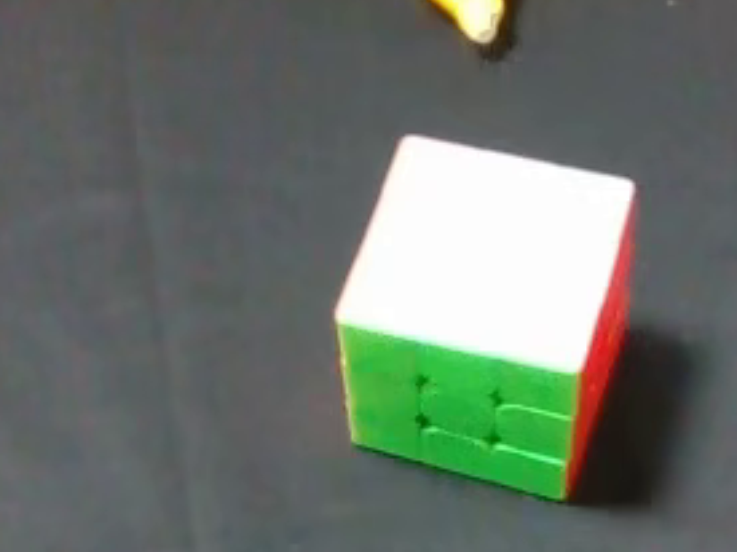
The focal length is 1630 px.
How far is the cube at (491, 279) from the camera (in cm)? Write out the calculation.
True span ≈ 7.5 cm
Edges: (440, 467), (525, 159)
Span in pixels = √((525 − 440)² + (467 − 159)²) = 320 px
Distance = focal length × true span / span in pixels = 1630 × 7.5 / 320 = 38.2 cm
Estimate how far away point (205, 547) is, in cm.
39.0
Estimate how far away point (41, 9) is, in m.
0.480
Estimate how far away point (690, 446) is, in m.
0.404
